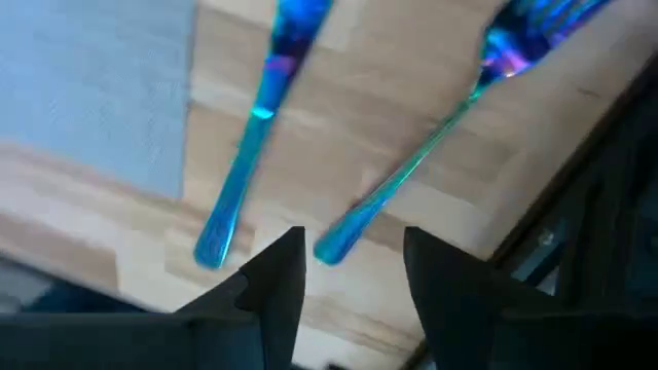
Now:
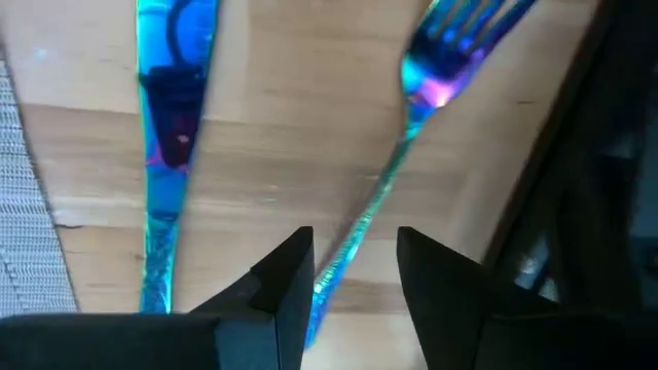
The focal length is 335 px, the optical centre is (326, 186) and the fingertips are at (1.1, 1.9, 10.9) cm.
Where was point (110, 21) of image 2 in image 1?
out of view
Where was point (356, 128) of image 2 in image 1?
[430, 81]
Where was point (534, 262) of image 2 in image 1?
[554, 237]
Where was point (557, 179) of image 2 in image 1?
[597, 168]
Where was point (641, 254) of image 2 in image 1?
[644, 232]
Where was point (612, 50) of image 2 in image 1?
out of view
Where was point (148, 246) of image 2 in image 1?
[243, 137]
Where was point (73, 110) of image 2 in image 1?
[228, 15]
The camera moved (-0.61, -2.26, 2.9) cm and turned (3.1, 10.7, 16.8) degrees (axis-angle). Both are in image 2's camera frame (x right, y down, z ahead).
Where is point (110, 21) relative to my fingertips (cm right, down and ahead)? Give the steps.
In image 1: out of view, so can't triangulate
Estimated depth ≈ 9.0 cm
Right of the camera = (x − centre x) × depth / focal length = (110 − 326) × 9.0 / 335 = -5.8 cm
Down from the camera = (y − centre y) × depth / focal length = (21 − 186) × 9.0 / 335 = -4.4 cm
Offset = (right, down, depth) − fingertips = (-5.8, -4.4, 9.0) − (1.1, 1.9, 10.9) = (-6.9, -6.3, -1.9) cm
Would closing now pinch that exact spot? no
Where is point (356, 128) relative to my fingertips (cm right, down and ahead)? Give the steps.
In image 1: (430, 81)
Lens distortion: small
With the camera's turn undone = (430, 81) rotated by (-3.1, -10.7, -16.8) degrees = (334, 88)
Parallax in y = 88 − 128 = -40 px
Pixels from centre = 88 − 186 = -98 px
Depth = (focal length × move down − pixels from centre × move ahead) / parallax = (335 × (-2.26) − (-98) × 2.9) / (-40) = (-757.1 − (-284.2)) / (-40) = -472.9 / (-40) = 11.8 cm
Right of the camera = (x − centre x) × depth / focal length = (356 − 326) × 11.8 / 335 = 1.1 cm
Down from the camera = (y − centre y) × depth / focal length = (128 − 186) × 11.8 / 335 = -2.0 cm
Offset = (right, down, depth) − fingertips = (1.1, -2.0, 11.8) − (1.1, 1.9, 10.9) = (0.0, -3.9, 0.9) cm
Would closing now pinch that exact spot? no
